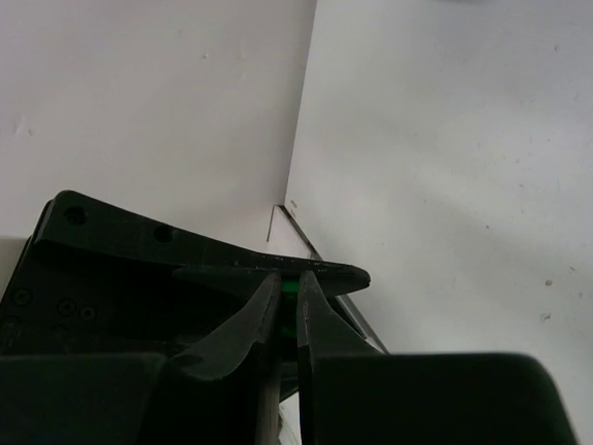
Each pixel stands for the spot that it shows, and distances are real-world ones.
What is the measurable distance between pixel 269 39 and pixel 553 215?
0.547m

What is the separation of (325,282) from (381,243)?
14.26 inches

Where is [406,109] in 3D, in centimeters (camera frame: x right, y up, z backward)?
(12.2, 12.6, -45.1)

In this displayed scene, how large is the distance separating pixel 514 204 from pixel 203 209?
0.598m

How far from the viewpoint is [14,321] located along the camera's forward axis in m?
0.144

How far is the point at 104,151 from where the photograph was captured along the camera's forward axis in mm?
684

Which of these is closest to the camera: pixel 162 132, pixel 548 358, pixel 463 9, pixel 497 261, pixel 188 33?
pixel 548 358

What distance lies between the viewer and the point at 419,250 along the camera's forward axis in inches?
17.29

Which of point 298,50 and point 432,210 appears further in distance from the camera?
point 298,50

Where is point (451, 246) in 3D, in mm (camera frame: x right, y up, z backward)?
(152, -24, -394)

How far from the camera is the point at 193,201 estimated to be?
78.8cm

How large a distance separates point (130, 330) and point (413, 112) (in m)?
0.373

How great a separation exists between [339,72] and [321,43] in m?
0.084

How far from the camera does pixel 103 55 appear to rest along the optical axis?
613mm

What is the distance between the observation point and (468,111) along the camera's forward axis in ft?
1.202

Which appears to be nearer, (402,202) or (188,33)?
(402,202)

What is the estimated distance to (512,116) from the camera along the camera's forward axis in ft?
1.063

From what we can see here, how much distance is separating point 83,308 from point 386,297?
400 mm

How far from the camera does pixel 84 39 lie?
0.596 meters

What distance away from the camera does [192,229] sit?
0.819 m

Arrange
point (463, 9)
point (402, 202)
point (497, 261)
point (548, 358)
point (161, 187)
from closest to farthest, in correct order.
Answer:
point (548, 358), point (497, 261), point (463, 9), point (402, 202), point (161, 187)

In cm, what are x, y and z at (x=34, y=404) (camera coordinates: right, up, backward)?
(-2.1, -1.4, -3.2)

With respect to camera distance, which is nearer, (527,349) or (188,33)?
(527,349)
